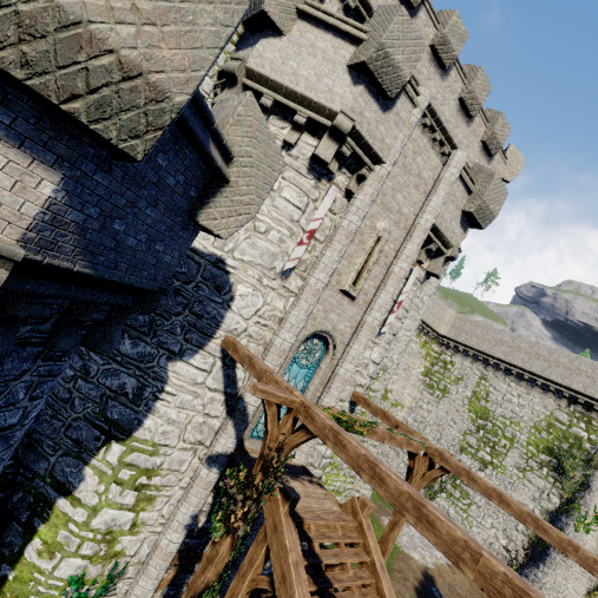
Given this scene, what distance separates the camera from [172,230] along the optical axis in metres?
5.92

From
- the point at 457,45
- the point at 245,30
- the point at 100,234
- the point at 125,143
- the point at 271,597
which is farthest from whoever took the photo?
the point at 457,45

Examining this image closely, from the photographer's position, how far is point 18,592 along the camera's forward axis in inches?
387

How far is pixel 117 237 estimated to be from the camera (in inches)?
191

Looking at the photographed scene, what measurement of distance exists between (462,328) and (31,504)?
109 feet

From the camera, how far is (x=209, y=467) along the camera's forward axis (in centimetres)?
1059

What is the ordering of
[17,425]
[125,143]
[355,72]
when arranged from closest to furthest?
[125,143]
[17,425]
[355,72]

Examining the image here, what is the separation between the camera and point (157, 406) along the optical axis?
32.7 ft

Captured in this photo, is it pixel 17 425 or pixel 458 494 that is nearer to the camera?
pixel 17 425

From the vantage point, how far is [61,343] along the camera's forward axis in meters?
5.56

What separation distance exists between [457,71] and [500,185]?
6.87 metres

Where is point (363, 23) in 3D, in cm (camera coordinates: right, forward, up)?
(245, 1333, 1035)

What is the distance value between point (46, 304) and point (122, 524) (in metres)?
8.01

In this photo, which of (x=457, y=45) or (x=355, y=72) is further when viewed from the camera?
(x=457, y=45)

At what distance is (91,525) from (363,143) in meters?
12.0

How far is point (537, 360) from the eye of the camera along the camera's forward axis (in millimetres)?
29306

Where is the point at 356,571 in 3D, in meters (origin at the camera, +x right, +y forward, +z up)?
(1.43, 9.36, -6.46)

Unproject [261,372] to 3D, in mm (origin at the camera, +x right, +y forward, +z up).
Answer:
(-798, 8607, -1590)

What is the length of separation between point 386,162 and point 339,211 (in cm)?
205

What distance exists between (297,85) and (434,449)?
1094cm

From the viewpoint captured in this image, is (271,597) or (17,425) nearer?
(17,425)

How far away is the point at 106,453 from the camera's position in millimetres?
9940

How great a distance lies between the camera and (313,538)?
8854 mm
